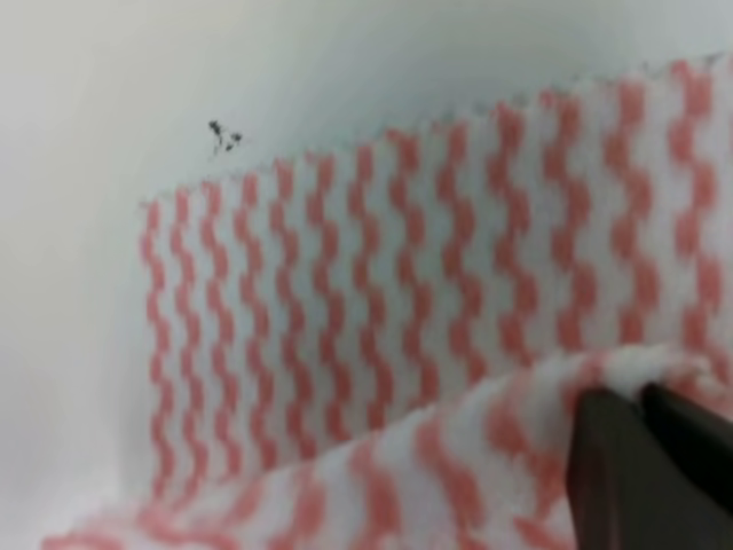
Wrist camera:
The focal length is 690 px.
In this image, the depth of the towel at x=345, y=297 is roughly 204 millimetres.
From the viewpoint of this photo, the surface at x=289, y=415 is 205 millimetres away.
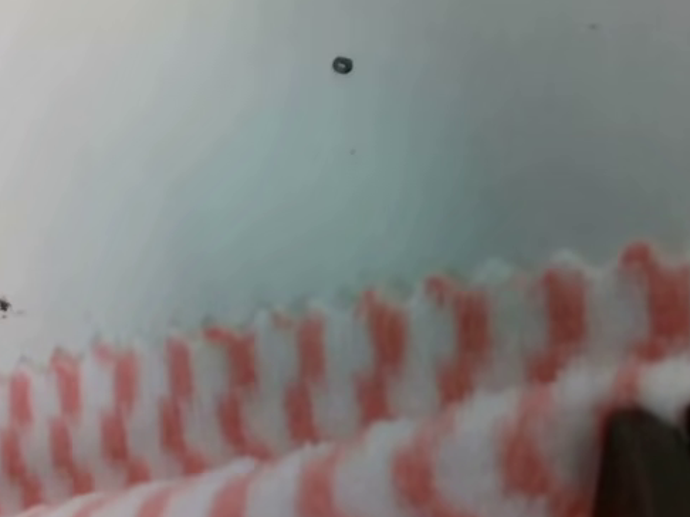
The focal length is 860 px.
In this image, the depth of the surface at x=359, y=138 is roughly 151 millimetres.
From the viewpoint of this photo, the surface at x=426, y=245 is 145 millimetres away.
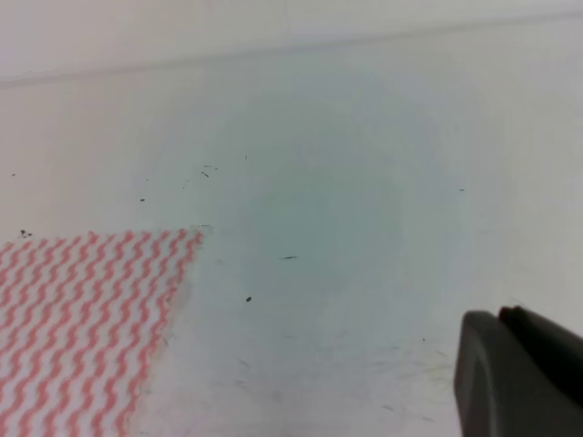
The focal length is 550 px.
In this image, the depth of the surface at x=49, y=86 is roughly 712 millimetres.
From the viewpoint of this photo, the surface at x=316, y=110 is 545 millimetres away.
